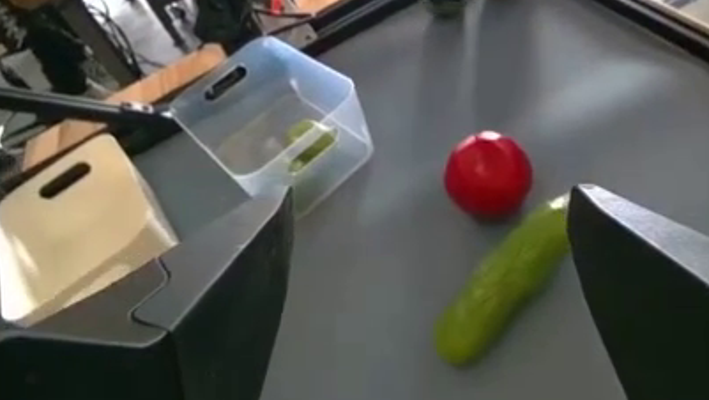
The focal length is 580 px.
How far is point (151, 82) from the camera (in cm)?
86.7
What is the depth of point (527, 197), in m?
0.48
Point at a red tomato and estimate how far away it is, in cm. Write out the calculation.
Position in the image: (487, 167)
Opposite edges: (450, 155), (526, 193)
Size in the image = sqrt((526 - 450)^2 + (193 - 155)^2) = 85 px
True size ≈ 6.7 cm
Distance from the camera = focal length * true size / size in the image = 580 * 6.7 / 85 = 45.7 cm
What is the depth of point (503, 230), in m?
0.47
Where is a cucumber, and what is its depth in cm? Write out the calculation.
Position in the image: (510, 278)
Opposite edges: (485, 260), (527, 298)
Size in the image = sqrt((527 - 485)^2 + (298 - 260)^2) = 57 px
True size ≈ 3.8 cm
Distance from the camera = focal length * true size / size in the image = 580 * 3.8 / 57 = 38.7 cm
